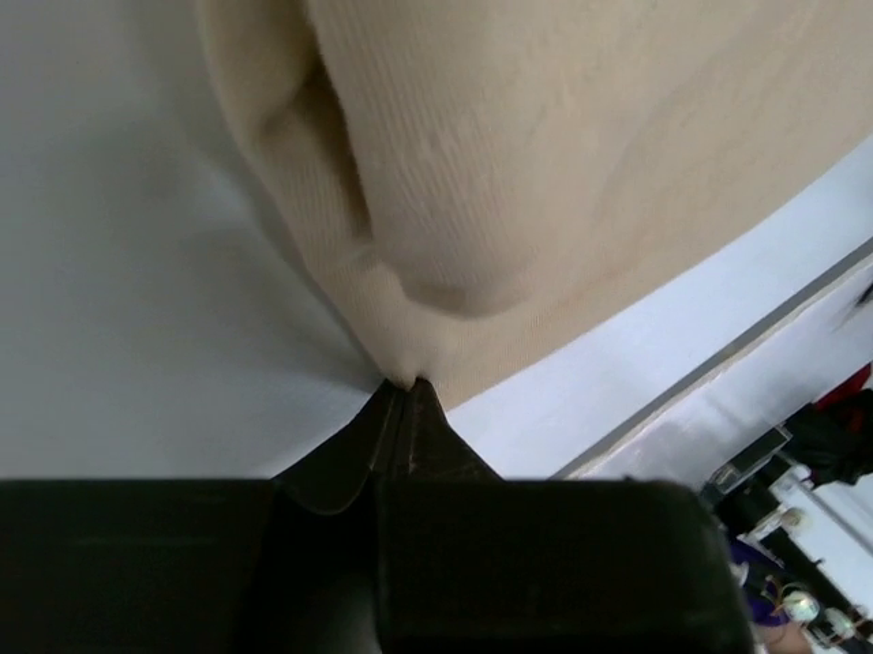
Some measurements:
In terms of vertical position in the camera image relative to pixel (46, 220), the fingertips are further down.
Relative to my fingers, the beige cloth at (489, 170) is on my right.
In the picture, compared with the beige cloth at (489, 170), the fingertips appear lower.
